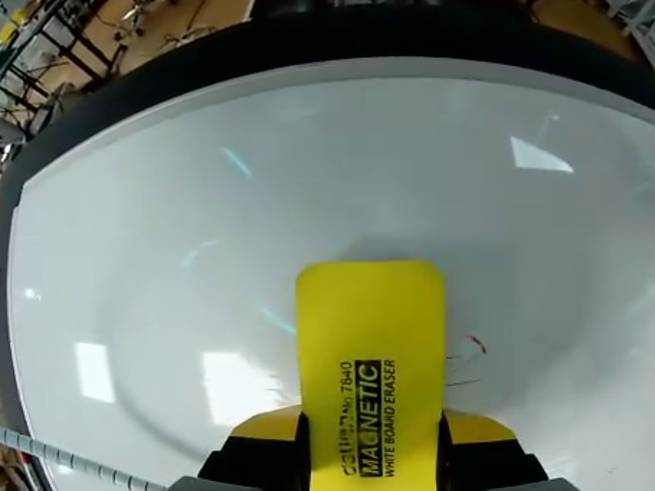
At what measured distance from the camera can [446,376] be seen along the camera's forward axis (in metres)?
0.11

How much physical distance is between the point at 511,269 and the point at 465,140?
0.06 metres

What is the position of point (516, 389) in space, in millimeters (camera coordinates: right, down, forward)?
(82, 62, 103)

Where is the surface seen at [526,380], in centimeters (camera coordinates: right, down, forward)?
(8.7, 5.9, 10.3)

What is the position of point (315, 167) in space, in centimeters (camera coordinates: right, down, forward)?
(-0.6, -3.5, 13.3)

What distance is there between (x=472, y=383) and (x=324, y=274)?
0.08 metres

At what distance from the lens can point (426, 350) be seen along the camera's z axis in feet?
0.28

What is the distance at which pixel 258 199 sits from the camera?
135 mm

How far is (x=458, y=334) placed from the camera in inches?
4.41

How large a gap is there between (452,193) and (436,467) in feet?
0.36

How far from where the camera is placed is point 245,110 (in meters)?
0.15

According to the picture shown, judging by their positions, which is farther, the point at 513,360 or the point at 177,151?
the point at 177,151

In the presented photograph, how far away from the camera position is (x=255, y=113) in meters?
0.14

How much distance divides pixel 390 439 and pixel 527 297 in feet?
0.28

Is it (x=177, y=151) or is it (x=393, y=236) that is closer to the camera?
(x=393, y=236)

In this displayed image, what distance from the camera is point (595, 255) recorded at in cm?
10.6

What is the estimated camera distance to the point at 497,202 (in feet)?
0.39

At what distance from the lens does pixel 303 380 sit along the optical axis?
90 mm

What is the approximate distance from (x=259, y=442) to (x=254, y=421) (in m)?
0.01

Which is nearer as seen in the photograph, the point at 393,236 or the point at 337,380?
the point at 337,380

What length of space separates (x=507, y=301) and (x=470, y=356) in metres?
0.03
